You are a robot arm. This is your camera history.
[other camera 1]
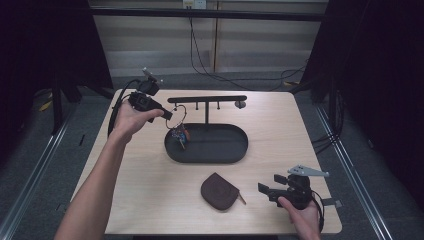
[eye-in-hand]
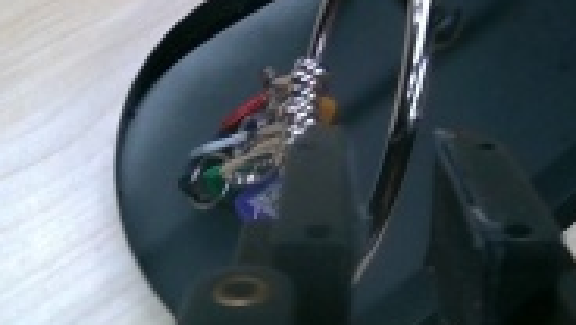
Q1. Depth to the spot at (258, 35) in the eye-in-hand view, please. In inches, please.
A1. 11.3 inches from the camera.

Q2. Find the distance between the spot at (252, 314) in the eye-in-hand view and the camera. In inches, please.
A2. The camera is 2.7 inches from the spot at (252, 314) in the eye-in-hand view.

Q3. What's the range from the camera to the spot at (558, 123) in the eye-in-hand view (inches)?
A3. The camera is 12.1 inches from the spot at (558, 123) in the eye-in-hand view.

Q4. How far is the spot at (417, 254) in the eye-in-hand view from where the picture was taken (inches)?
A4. Looks like 11.1 inches.

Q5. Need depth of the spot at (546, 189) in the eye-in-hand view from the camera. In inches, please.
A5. About 11.8 inches from the camera.

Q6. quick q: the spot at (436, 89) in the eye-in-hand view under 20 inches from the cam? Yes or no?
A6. yes

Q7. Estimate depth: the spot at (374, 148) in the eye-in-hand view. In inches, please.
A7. About 11.3 inches.

